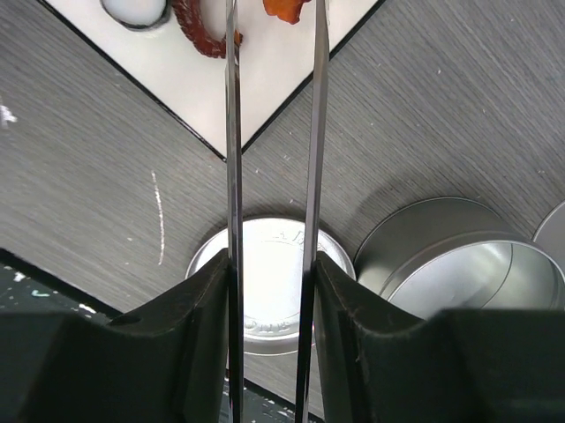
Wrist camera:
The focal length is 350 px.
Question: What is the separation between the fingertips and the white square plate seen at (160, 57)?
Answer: 137 mm

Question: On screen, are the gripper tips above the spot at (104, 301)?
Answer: yes

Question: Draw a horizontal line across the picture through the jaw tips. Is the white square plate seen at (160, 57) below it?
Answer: no

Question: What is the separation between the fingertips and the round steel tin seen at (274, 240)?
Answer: 122 mm

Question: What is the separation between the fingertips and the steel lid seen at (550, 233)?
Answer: 266 mm

